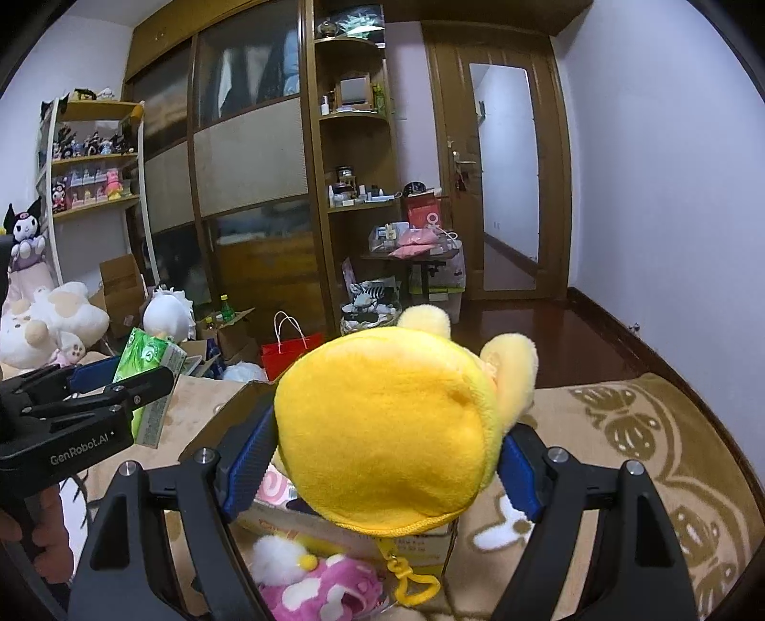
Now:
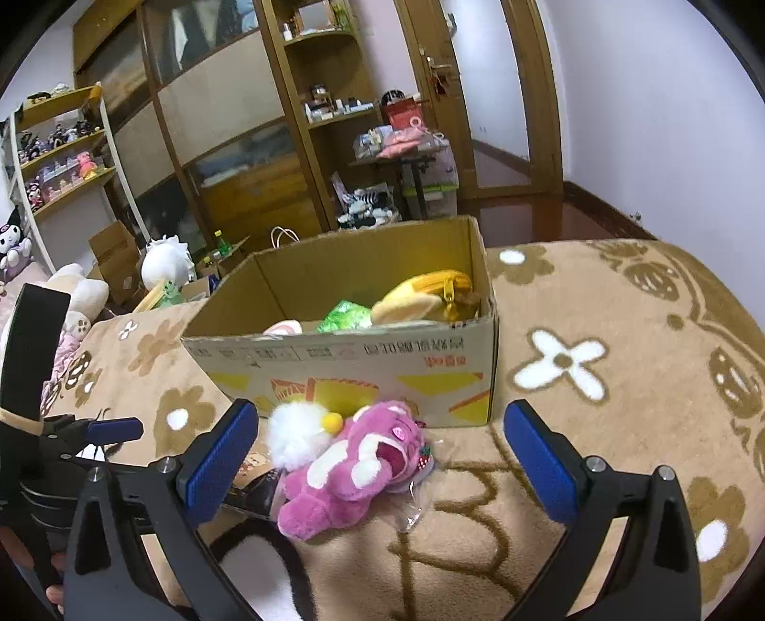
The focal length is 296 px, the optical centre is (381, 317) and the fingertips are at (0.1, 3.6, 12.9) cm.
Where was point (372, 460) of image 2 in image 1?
[337, 605]
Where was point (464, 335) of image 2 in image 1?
[425, 541]
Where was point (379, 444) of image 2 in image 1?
[345, 594]
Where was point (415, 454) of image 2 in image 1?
[373, 601]
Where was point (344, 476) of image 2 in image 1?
[314, 611]
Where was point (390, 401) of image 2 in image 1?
[358, 561]
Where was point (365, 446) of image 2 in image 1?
[333, 593]
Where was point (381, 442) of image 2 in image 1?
[347, 592]
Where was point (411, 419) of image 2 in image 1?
[374, 575]
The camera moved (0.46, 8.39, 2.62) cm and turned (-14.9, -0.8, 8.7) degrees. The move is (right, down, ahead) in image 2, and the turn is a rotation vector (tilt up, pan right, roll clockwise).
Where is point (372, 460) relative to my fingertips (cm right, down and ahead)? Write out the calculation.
Same point in image 1: (337, 605)
Lens distortion: too large to triangulate
Depth ≈ 15.2 cm
Right of the camera ≈ -0.5 cm
Down from the camera ≈ 8.0 cm
From the fingertips = (right, down, depth) - fingertips = (-0.5, 8.0, 15.2) - (0.1, 3.6, 12.9) = (-0.6, 4.4, 2.3) cm
Would closing now pinch that exact spot? no
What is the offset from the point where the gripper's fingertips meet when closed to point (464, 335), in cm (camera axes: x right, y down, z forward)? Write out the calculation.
Same point in image 1: (425, 541)
Lens distortion: too large to triangulate
Depth ≈ 15.1 cm
Right of the camera ≈ 4.4 cm
Down from the camera ≈ 0.9 cm
From the fingertips = (right, down, depth) - fingertips = (4.4, 0.9, 15.1) - (0.1, 3.6, 12.9) = (4.3, -2.7, 2.2) cm
Would closing now pinch that exact spot? no
